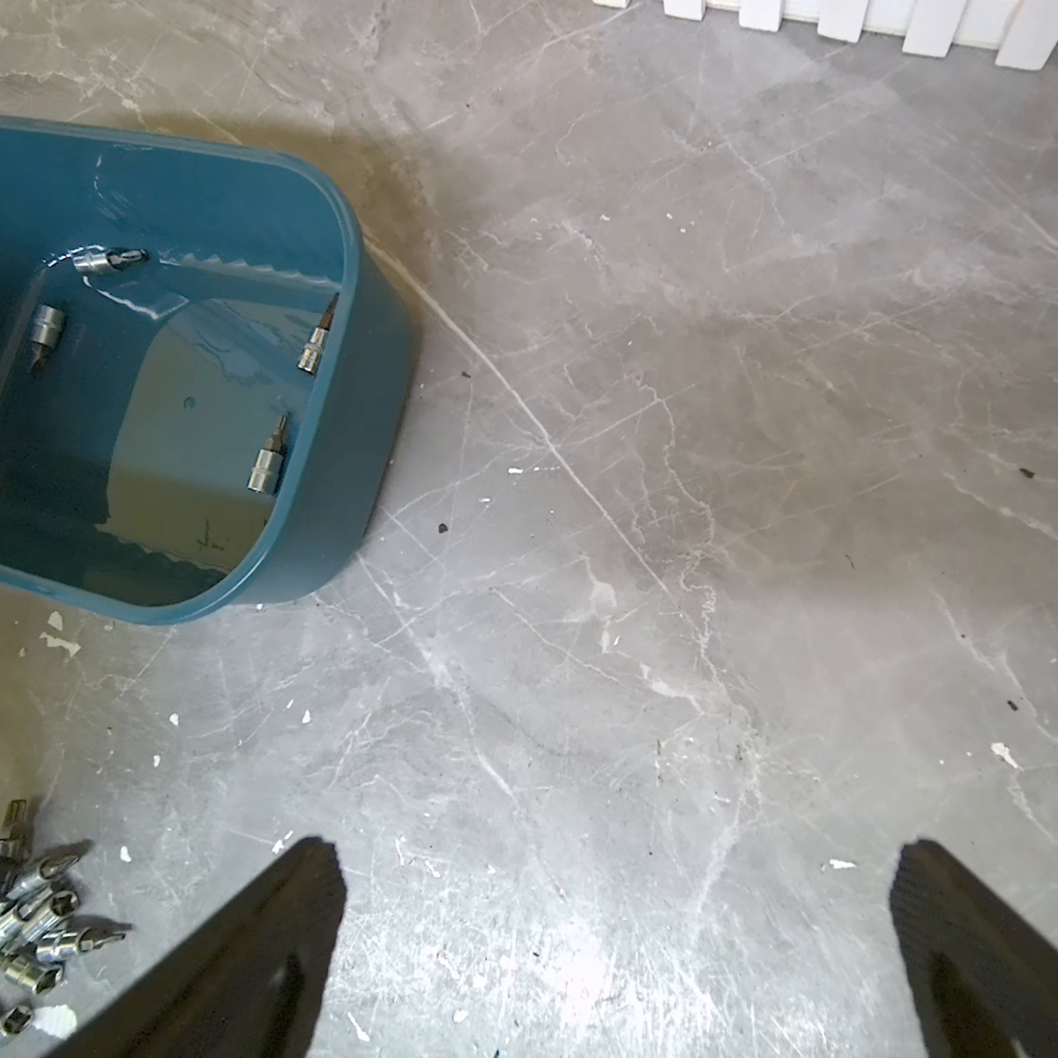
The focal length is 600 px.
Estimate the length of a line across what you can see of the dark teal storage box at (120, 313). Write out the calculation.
Real span ≈ 16.8 cm
Edge pixels: (31, 590), (177, 139)
Span in the image = √((177 − 31)² + (590 − 139)²) = 474 px
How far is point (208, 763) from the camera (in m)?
0.260
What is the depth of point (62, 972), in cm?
25.3
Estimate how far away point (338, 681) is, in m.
0.257
